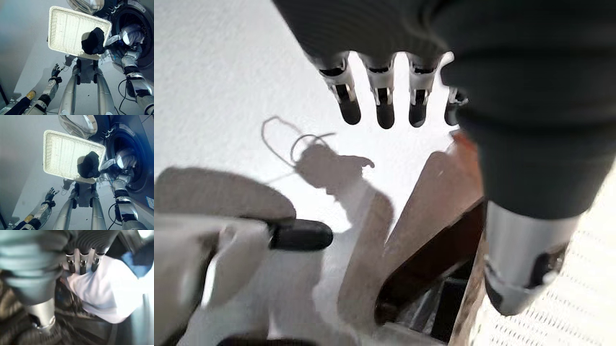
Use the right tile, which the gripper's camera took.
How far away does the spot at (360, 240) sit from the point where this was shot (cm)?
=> about 54.5 centimeters
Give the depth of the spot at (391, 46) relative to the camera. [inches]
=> about 3.1 inches
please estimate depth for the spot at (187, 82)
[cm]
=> about 46.5 centimeters
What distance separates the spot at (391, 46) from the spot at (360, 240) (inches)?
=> about 19.9 inches
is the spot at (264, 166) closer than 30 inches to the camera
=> yep
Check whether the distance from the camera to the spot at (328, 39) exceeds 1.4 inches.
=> yep
